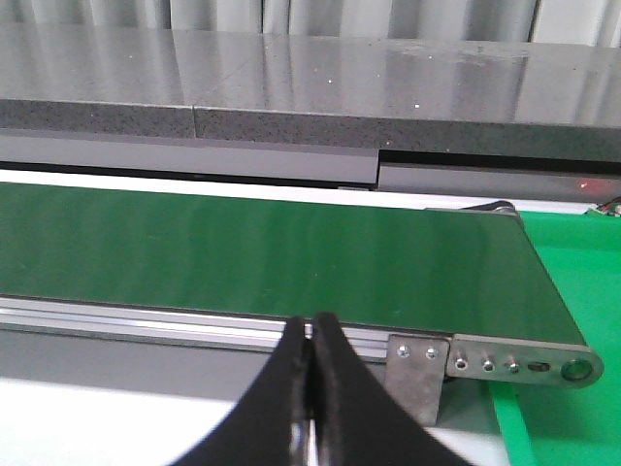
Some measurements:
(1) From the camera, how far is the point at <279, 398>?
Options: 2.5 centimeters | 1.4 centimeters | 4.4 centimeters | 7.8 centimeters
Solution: 7.8 centimeters
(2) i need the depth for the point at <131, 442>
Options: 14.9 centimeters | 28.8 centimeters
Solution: 28.8 centimeters
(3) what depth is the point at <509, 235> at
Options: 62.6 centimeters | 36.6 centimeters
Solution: 36.6 centimeters
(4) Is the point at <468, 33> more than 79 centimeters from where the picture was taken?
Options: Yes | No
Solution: Yes
